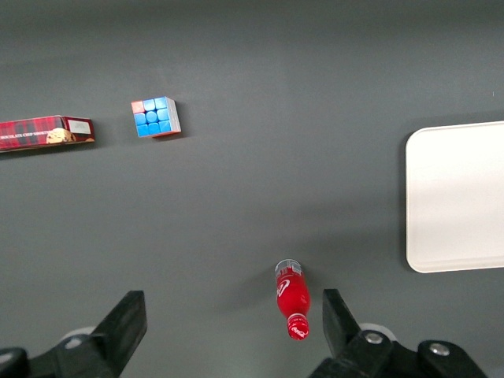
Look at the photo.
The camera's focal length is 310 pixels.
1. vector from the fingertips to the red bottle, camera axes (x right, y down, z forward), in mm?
(71, 103, 300)
